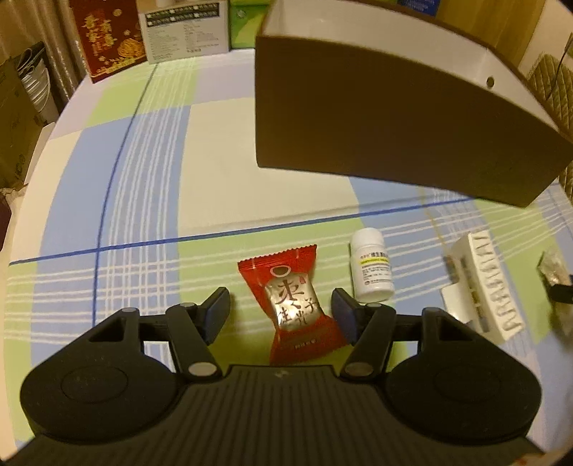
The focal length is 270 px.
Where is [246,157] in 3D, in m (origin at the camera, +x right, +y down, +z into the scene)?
(-0.031, -0.065, 0.229)

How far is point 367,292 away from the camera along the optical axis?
15.5 cm

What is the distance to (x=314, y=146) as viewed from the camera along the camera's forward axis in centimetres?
19.7

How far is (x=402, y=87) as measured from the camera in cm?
13.9

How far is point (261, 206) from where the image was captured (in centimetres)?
20.5

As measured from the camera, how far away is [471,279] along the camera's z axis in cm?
15.3

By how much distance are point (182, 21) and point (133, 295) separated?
35.8cm

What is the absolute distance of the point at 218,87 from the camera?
28.6cm

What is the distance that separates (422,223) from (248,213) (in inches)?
5.77

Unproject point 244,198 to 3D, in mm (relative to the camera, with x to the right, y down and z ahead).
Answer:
(-29, -25, 207)

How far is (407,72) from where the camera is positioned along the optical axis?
0.13 metres

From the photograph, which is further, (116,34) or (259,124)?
(116,34)

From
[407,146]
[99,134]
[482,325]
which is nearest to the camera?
[482,325]

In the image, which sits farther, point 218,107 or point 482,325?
point 218,107

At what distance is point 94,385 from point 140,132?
0.26 meters

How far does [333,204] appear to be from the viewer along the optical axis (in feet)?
0.69

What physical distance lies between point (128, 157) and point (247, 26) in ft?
0.87

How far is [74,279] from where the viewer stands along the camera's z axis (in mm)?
161

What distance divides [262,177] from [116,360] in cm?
18.3

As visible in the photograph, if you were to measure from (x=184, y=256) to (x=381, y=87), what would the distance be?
174 mm

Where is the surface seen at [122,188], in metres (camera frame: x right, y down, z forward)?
(-0.141, -0.038, 0.205)

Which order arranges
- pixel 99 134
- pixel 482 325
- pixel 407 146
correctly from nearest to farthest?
pixel 482 325 → pixel 407 146 → pixel 99 134

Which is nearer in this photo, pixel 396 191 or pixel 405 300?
pixel 405 300
